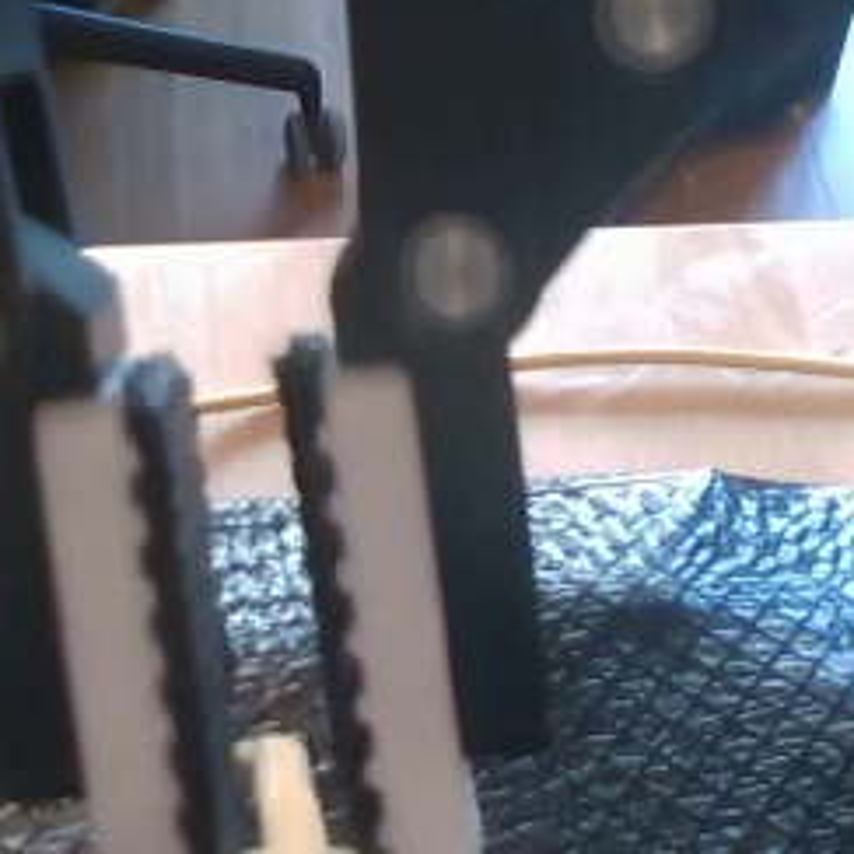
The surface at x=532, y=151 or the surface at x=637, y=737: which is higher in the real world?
the surface at x=532, y=151

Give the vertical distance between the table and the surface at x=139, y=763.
337 mm

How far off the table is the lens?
444 mm

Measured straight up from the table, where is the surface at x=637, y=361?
0 mm

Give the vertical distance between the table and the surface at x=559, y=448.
0 mm

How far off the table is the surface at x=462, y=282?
365 mm

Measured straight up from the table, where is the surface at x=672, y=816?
68 mm

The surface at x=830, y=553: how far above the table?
70 mm

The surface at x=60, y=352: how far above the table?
359 mm

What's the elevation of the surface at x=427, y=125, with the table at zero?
374 mm

